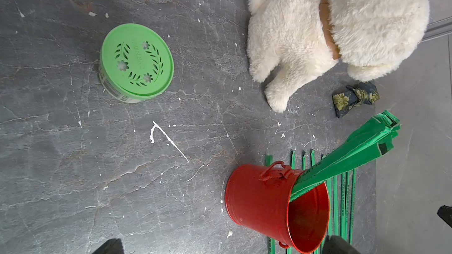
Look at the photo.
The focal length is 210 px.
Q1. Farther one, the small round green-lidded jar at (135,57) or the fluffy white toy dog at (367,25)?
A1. Out of the small round green-lidded jar at (135,57) and the fluffy white toy dog at (367,25), the one further from the camera is the fluffy white toy dog.

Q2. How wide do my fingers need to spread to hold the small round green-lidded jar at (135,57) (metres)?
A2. To fit around the small round green-lidded jar at (135,57), the fingers should spread 0.068m.

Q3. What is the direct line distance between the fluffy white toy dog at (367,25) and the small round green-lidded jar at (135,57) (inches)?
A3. In the real scene, the fluffy white toy dog at (367,25) and the small round green-lidded jar at (135,57) are separated by 10.6in, point to point.

